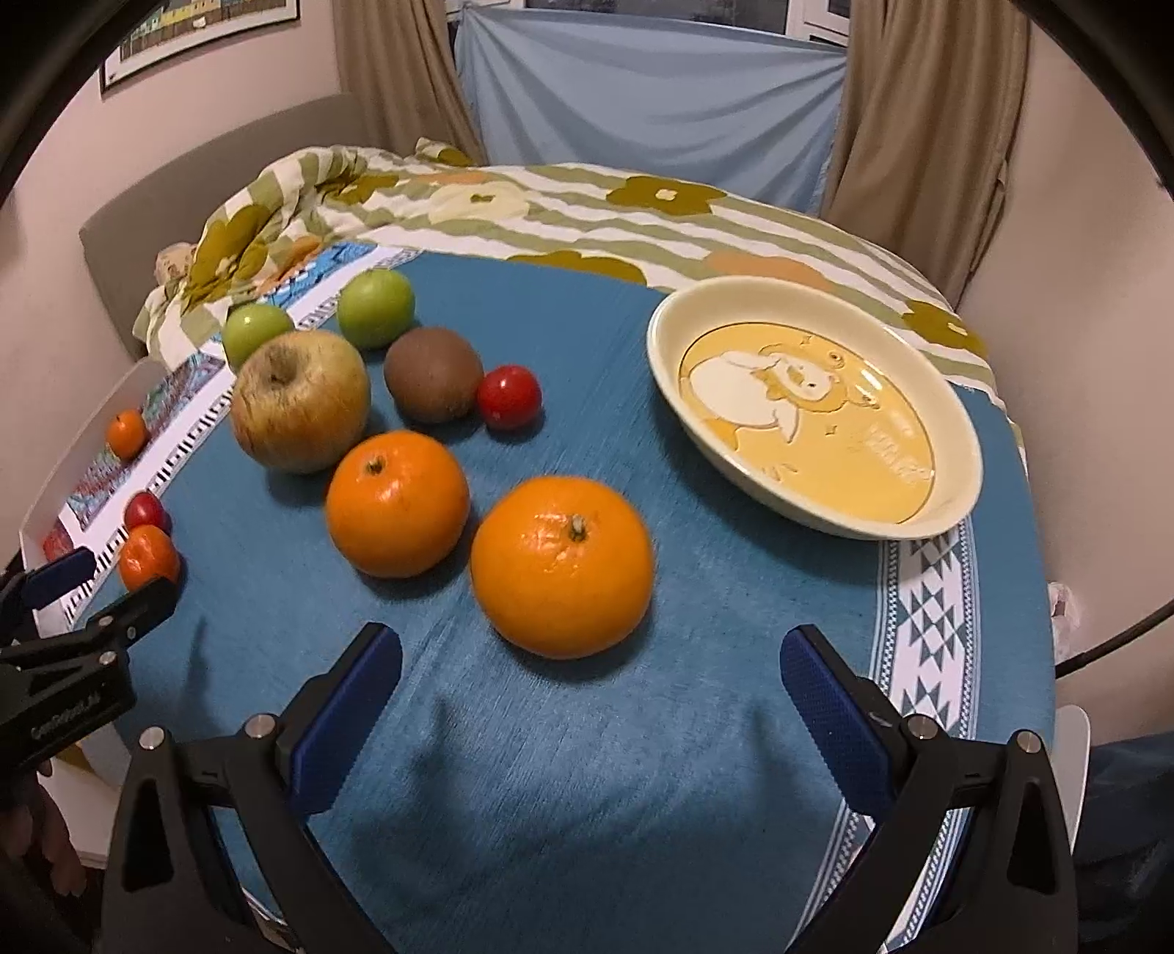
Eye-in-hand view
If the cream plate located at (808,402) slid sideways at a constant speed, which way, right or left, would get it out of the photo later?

Left

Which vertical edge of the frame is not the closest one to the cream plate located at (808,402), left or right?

Left

